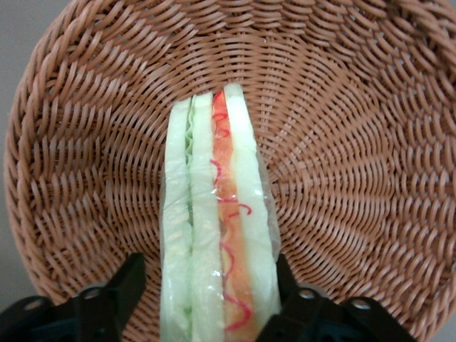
Question: Which horizontal and vertical shift centers the end effector on the sandwich @ [217, 235]?
Answer: Right by 6mm; up by 32mm.

Question: Where along the depth axis is the sandwich @ [217, 235], counting from the camera?
Answer: Roughly 123mm.

